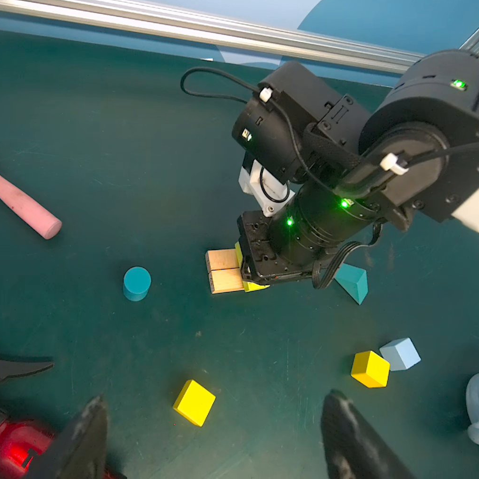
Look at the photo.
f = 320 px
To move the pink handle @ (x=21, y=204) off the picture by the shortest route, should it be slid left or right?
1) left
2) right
1) left
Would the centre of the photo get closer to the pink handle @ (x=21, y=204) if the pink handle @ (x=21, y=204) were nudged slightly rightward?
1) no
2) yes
2) yes
